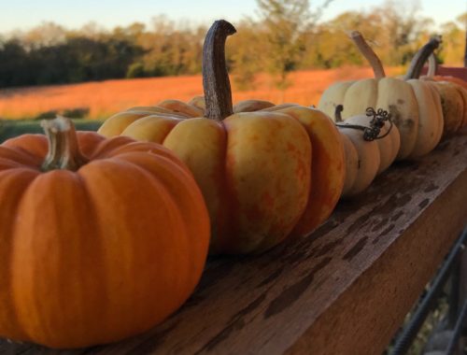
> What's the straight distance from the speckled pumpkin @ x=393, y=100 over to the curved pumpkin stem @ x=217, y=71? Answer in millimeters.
187 millimeters
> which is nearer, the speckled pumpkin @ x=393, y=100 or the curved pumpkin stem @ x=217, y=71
The curved pumpkin stem
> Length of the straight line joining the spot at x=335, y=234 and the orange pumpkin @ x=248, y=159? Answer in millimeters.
74 millimeters
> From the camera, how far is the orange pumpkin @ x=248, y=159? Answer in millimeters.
309 millimeters
